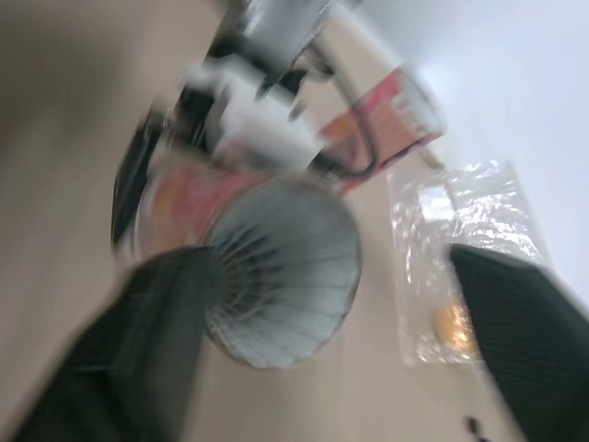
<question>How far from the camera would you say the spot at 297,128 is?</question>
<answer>18.1 cm</answer>
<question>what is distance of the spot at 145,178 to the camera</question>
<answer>18.2 cm</answer>
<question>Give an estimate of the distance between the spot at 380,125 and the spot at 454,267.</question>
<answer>25.3 cm</answer>
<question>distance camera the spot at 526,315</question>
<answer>6.9 cm</answer>
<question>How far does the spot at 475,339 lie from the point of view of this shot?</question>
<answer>8.8 cm</answer>
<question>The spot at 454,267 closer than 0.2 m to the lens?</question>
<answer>yes</answer>
